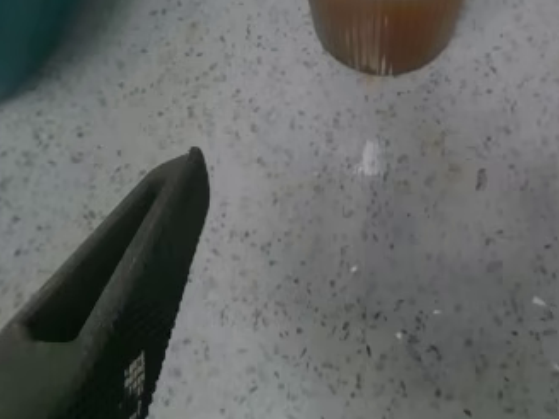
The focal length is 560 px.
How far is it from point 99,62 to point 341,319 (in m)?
0.171

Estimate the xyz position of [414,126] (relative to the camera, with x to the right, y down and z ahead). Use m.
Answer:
(0.063, -0.038, 0.250)

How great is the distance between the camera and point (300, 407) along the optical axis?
217mm

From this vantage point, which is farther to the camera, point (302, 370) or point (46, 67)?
point (46, 67)

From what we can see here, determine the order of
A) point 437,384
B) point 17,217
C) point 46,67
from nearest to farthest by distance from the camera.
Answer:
point 437,384, point 17,217, point 46,67

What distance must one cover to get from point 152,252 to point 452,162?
17.7cm

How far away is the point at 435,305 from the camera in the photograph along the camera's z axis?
22.3 centimetres

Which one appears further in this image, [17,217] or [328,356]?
[17,217]

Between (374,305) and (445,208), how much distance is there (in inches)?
2.09

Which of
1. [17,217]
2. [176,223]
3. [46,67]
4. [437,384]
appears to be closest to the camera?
[176,223]

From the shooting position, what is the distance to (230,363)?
0.744 ft

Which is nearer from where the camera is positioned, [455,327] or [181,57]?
[455,327]

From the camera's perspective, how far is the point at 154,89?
0.273 m

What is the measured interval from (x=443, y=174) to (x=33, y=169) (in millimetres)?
185

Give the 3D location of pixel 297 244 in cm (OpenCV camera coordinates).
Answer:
(0.8, 1.5, 23.9)

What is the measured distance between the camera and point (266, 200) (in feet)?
0.812

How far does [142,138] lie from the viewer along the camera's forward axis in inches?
10.43

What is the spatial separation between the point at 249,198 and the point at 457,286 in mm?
98

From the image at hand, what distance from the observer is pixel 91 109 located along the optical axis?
273mm

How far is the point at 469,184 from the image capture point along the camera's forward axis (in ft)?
0.779

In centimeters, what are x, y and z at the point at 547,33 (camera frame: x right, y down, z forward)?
(13.3, -8.8, 25.8)

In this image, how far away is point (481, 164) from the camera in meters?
0.240

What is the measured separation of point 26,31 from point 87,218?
0.268ft
